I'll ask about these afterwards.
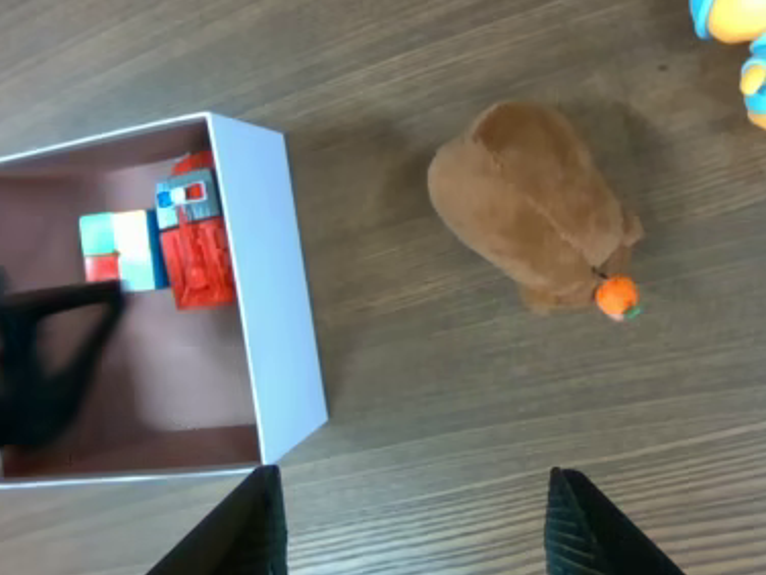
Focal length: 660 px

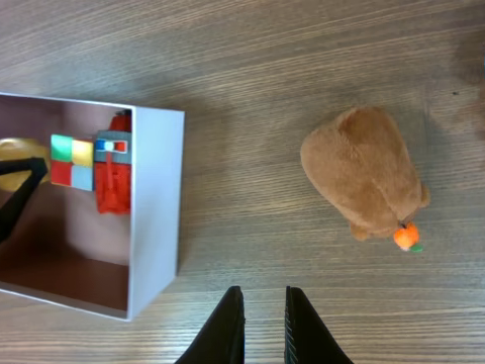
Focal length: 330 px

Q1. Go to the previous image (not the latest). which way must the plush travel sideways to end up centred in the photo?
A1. left

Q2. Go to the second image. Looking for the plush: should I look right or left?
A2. right

